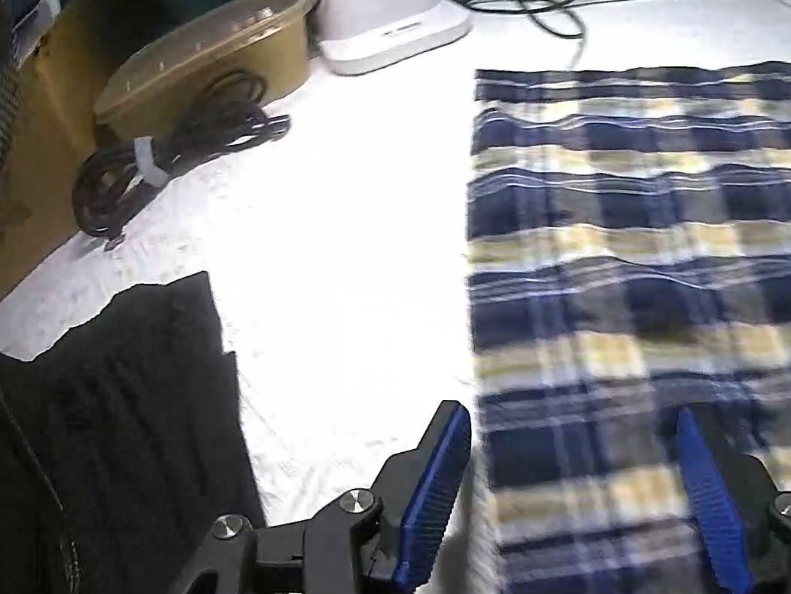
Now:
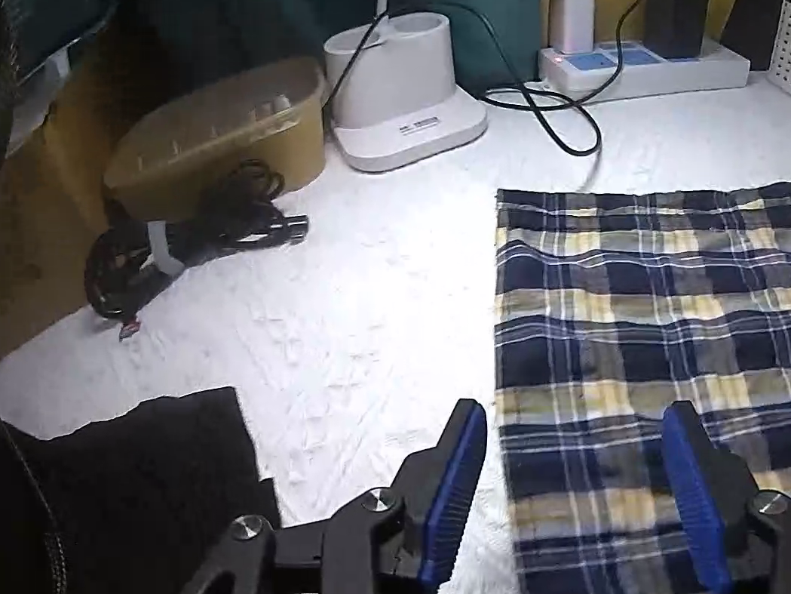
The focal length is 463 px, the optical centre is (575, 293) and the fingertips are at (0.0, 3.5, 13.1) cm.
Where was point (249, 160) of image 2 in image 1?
[233, 69]
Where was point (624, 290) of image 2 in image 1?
[604, 147]
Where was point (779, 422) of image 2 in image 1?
[772, 271]
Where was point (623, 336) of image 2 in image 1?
[601, 186]
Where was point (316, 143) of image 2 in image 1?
[299, 52]
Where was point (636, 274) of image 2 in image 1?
[617, 134]
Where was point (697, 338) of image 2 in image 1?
[681, 189]
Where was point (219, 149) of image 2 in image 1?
[203, 60]
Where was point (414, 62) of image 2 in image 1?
out of view
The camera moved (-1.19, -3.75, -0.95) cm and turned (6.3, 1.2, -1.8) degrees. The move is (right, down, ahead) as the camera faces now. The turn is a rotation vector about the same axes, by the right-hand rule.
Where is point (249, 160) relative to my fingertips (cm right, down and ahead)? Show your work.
In image 1: (233, 69)
Lens distortion: too large to triangulate
Depth by eye ≈ 20.6 cm
Right of the camera ≈ -18.4 cm
Down from the camera ≈ -7.5 cm
Offset = (right, down, depth) - fingertips = (-18.4, -7.5, 20.6) - (0.0, 3.5, 13.1) = (-18.4, -11.0, 7.5) cm
Is that point where the fingertips would close? no
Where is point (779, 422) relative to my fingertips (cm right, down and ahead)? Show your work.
In image 1: (772, 271)
Lens distortion: too large to triangulate
Depth by eye ≈ 15.9 cm
Right of the camera ≈ 7.8 cm
Down from the camera ≈ 4.9 cm
Offset = (right, down, depth) - fingertips = (7.8, 4.9, 15.9) - (0.0, 3.5, 13.1) = (7.8, 1.4, 2.8) cm
Is that point where the fingertips would close? no
